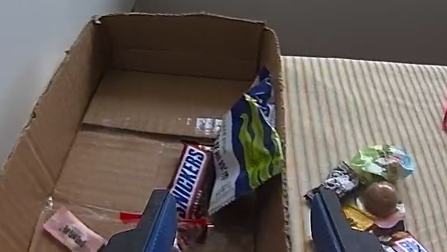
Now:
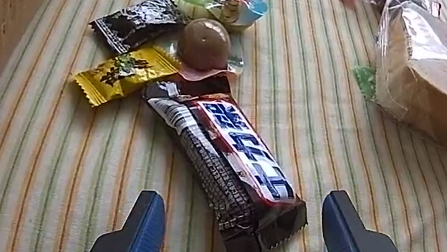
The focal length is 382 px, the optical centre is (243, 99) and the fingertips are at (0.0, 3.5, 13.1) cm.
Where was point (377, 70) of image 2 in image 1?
out of view
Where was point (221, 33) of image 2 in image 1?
[392, 189]
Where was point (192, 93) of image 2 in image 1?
[386, 235]
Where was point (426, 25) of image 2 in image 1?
out of view
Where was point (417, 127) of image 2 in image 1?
out of view
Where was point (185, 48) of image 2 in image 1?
[371, 204]
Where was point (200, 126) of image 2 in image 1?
out of view
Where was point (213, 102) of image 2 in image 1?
[402, 240]
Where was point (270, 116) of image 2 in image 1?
[426, 235]
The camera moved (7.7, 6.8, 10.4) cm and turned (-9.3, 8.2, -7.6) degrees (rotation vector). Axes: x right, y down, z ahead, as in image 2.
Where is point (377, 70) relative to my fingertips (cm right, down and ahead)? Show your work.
In image 1: out of view, so can't triangulate
Depth ≈ 20.6 cm
Right of the camera ≈ 7.6 cm
Down from the camera ≈ -1.6 cm
Offset = (right, down, depth) - fingertips = (7.6, -1.6, 20.6) - (0.0, 3.5, 13.1) = (7.6, -5.1, 7.5) cm
Is that point where the fingertips would close? no
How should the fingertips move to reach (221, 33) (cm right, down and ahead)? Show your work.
In image 1: (392, 189)
Lens distortion: too large to triangulate
Depth ≈ 18.7 cm
Right of the camera = (x - centre x) × depth / focal length = (221 - 243) × 18.7 / 382 = -1.1 cm
Down from the camera = (y - centre y) × depth / focal length = (33 - 99) × 18.7 / 382 = -3.2 cm
Offset = (right, down, depth) - fingertips = (-1.1, -3.2, 18.7) - (0.0, 3.5, 13.1) = (-1.1, -6.7, 5.6) cm
Is that point where the fingertips would close? no
